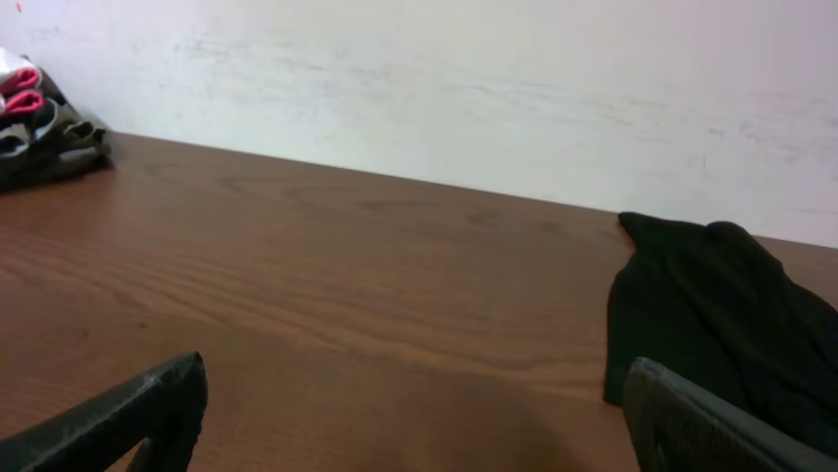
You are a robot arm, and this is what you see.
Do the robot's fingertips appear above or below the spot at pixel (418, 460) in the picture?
Above
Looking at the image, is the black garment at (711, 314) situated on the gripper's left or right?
Right
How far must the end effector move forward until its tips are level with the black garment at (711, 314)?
10.1 in
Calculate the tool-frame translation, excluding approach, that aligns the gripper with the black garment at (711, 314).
Right 10.8 in, then down 6.3 in
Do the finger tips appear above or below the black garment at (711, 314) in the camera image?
Below
